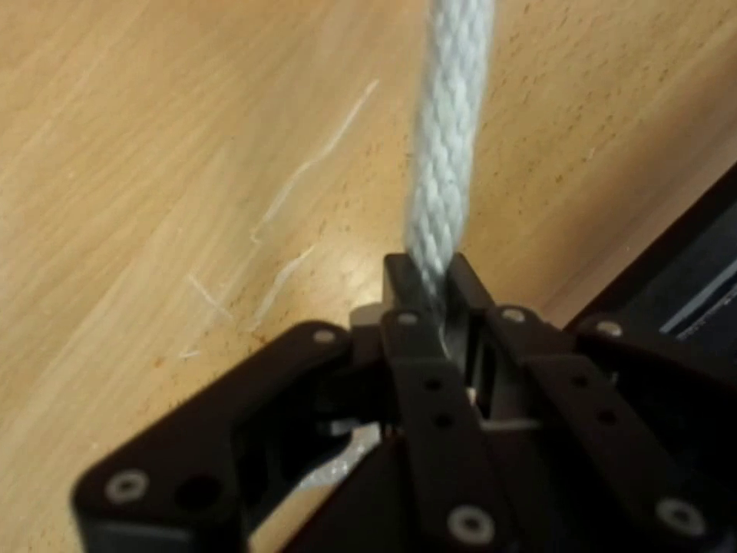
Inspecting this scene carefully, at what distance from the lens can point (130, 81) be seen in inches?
7.20

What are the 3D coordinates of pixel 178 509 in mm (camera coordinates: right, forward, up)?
(-26, 75, -31)

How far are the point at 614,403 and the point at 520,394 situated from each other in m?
0.018

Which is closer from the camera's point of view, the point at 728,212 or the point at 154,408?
the point at 728,212

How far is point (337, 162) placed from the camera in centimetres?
21.7

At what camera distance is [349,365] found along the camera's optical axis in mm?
116

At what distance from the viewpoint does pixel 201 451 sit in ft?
0.279

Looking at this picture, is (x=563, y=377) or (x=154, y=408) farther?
(x=154, y=408)

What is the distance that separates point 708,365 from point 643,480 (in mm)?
45

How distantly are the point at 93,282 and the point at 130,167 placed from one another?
4.8 cm

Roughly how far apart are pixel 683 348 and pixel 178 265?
0.565 feet

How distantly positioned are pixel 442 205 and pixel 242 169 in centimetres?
9.0

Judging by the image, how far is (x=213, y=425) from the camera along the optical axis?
0.090 m

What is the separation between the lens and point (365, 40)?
0.650ft

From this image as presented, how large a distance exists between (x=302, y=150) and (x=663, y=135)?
162 mm

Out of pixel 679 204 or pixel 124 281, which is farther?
pixel 679 204

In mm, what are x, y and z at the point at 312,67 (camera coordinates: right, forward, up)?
(-20, 197, 73)

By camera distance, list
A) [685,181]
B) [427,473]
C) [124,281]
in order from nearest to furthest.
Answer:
[427,473]
[124,281]
[685,181]

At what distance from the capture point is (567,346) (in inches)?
4.59

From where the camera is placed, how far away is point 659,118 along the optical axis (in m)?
0.250

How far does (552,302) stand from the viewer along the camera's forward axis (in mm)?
284

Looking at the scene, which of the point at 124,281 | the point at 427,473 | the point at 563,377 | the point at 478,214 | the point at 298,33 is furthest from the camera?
the point at 478,214

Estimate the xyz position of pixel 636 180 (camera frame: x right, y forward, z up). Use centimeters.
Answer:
(12.2, 26.3, 4.4)
